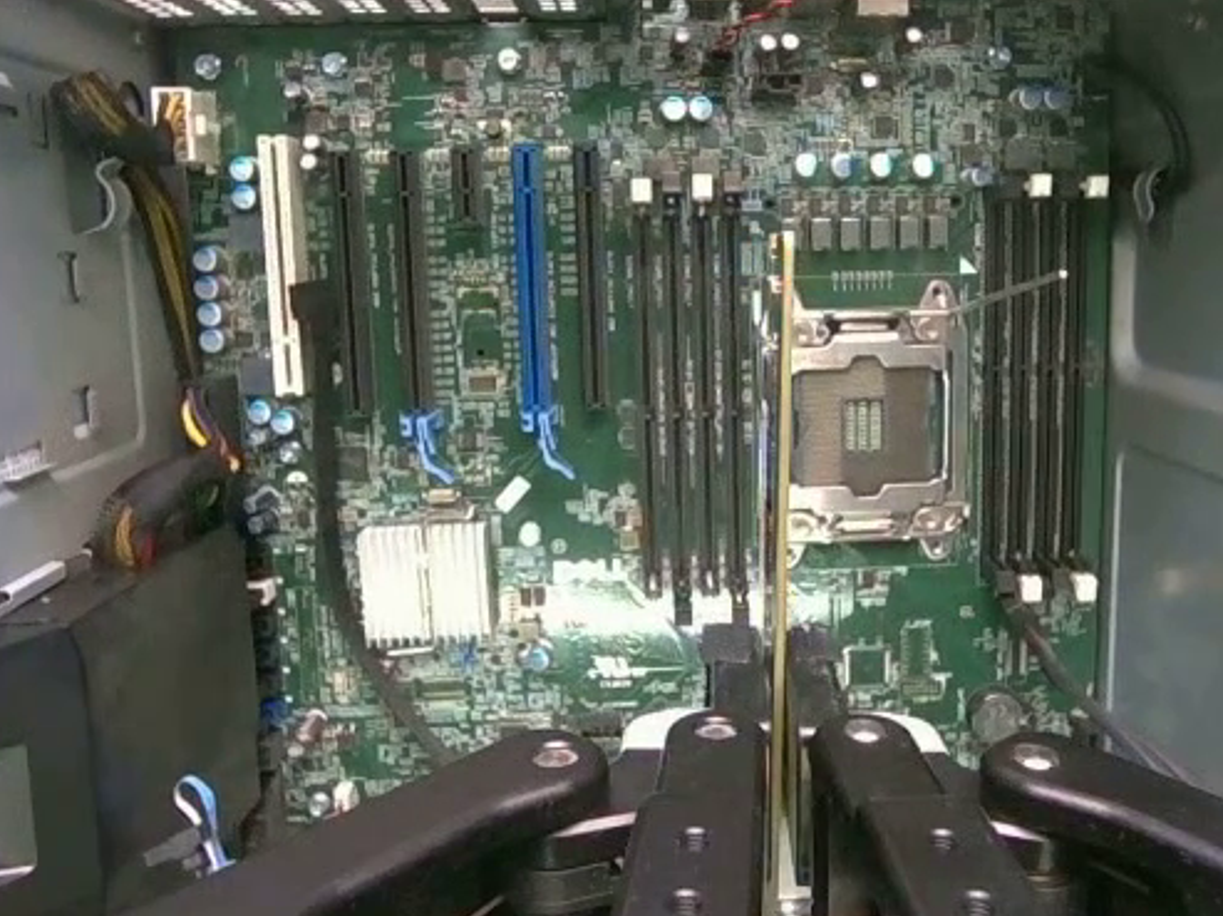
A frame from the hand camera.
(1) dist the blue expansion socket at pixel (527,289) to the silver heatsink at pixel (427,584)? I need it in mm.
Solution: 112 mm
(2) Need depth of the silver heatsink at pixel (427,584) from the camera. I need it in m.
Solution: 0.348 m
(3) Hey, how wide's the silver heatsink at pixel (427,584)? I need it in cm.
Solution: 4.5 cm
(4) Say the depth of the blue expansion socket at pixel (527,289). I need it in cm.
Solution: 33.7 cm
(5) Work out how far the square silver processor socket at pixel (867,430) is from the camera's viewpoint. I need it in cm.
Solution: 35.8 cm
